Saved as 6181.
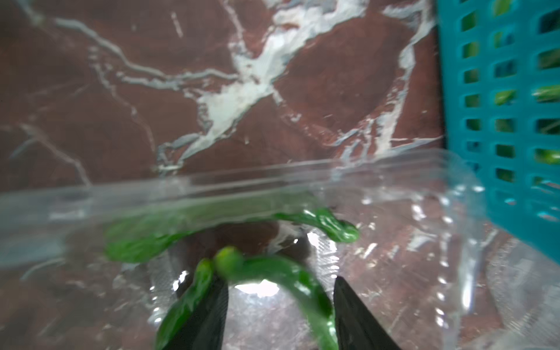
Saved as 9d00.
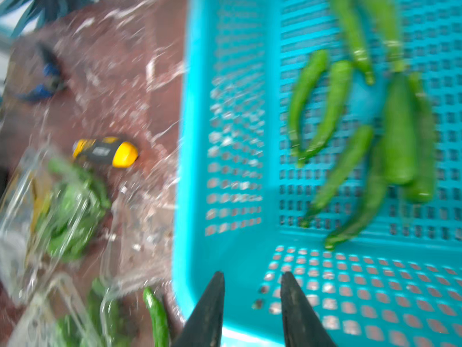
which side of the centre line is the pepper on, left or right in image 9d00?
right
